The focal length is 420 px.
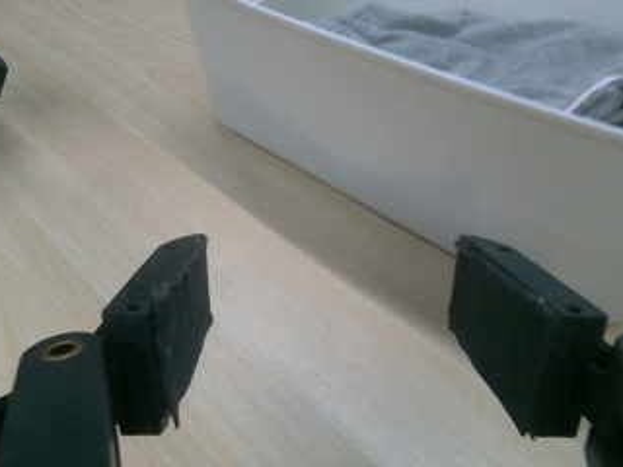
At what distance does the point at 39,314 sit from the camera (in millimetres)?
188

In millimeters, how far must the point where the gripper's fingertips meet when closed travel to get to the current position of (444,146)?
75

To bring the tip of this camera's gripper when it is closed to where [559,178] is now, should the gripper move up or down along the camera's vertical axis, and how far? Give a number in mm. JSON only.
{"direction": "up", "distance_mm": 24}

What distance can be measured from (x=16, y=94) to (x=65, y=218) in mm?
147

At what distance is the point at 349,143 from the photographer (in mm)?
194

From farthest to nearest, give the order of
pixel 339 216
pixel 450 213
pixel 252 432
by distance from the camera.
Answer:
pixel 339 216 > pixel 450 213 > pixel 252 432

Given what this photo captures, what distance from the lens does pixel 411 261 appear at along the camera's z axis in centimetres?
20.8

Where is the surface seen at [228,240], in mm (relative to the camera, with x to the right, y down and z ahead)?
(-43, 4, 216)

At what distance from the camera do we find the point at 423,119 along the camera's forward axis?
156mm

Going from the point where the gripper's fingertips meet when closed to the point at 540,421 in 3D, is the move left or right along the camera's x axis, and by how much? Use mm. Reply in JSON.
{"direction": "right", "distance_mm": 36}

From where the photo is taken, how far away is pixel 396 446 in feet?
0.514

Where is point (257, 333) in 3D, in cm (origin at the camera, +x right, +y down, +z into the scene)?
(-2.3, 4.4, 18.4)

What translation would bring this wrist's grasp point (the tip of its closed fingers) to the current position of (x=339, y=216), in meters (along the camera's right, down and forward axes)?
(0.011, -0.015, 0.113)

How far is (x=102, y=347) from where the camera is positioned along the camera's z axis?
0.210 ft

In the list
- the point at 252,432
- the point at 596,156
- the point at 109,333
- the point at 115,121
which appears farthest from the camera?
the point at 115,121

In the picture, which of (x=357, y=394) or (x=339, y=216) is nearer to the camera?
(x=357, y=394)

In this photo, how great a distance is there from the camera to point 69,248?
0.694ft

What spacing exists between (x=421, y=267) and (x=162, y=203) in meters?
0.142

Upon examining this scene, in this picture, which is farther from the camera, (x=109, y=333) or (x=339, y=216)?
(x=339, y=216)

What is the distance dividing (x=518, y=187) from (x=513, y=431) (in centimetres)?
9.0

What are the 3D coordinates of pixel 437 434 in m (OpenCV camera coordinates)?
(0.047, 0.075, 0.159)

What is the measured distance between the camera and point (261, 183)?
24.1cm

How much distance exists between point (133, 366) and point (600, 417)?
7.4cm

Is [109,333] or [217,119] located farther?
[217,119]

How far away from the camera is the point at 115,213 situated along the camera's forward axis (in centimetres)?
22.7

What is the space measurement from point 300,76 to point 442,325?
12.5 centimetres

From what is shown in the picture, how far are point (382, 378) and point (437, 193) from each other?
0.261 feet
